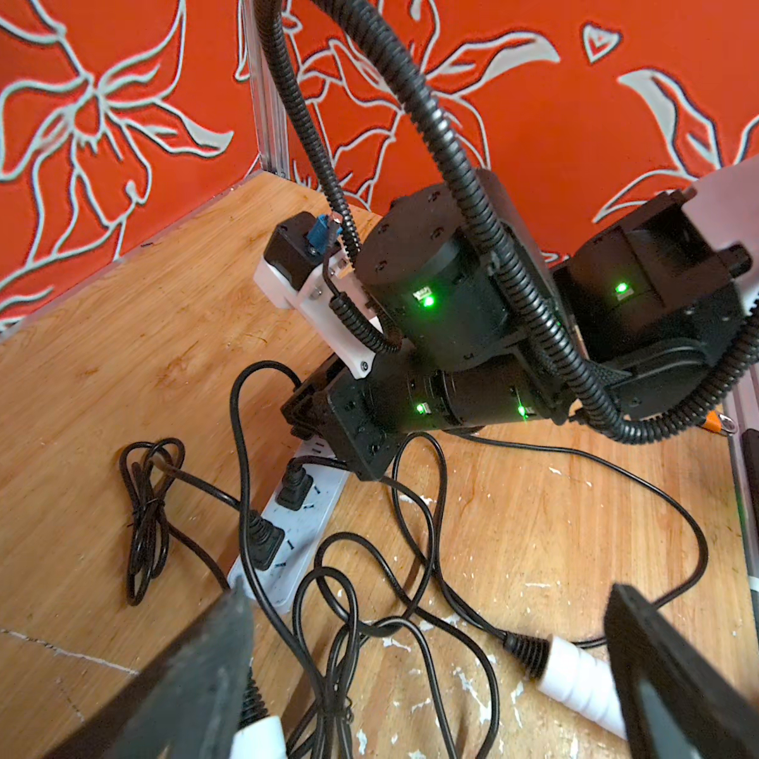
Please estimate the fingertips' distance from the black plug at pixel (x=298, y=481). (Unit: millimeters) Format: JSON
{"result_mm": 236}
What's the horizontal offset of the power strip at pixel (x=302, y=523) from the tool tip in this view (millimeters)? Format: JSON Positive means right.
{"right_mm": -91}
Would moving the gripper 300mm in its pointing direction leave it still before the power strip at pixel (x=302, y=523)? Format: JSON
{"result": false}
